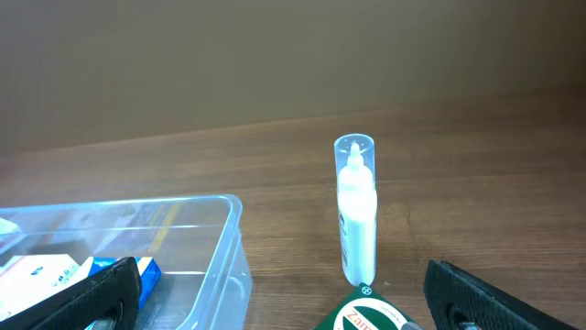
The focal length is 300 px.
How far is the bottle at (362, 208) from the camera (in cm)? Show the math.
Physical size ≈ 2.8 cm
Edge pixels: (339, 210), (376, 208)
Size in pixels = √((376 − 339)² + (210 − 208)²) = 37 px
Distance = focal length × physical size ÷ size in pixels = 300 × 2.8 ÷ 37 = 22.7 cm
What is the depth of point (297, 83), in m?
0.572
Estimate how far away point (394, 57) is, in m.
0.531
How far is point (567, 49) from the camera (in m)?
0.502
